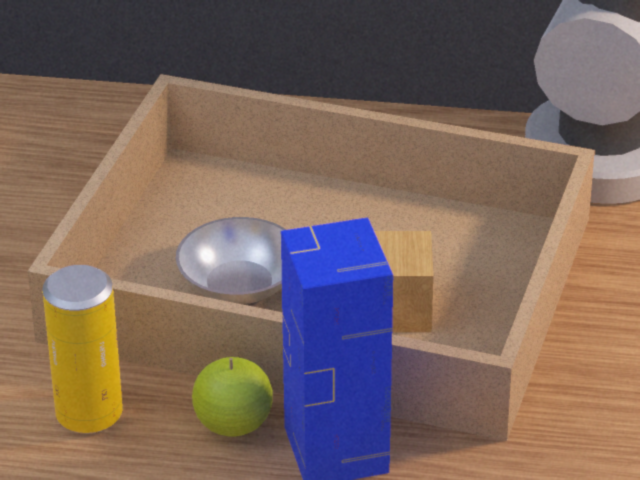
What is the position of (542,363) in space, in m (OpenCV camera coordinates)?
(0.181, 0.101, 1.816)

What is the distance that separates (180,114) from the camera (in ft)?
6.646

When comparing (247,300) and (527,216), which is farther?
(527,216)

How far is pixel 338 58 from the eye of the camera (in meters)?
2.378

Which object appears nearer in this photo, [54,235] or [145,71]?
[54,235]

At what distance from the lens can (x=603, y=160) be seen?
1979 mm

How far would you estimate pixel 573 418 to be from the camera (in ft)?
5.784

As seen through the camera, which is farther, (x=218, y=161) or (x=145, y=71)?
(x=145, y=71)

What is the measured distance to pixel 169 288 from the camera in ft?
6.201

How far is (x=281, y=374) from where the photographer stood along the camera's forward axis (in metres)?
1.775

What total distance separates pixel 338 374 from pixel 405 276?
0.189 meters

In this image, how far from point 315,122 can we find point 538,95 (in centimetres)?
45.7

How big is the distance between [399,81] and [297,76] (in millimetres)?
110

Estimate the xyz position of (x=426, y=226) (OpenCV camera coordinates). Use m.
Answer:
(0.093, -0.012, 1.957)

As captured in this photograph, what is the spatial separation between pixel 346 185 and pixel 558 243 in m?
0.258

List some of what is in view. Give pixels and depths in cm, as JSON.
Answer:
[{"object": "can", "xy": [83, 348], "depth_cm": 169.3}]

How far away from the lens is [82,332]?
168.3 cm

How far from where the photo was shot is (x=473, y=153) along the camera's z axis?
6.398 feet
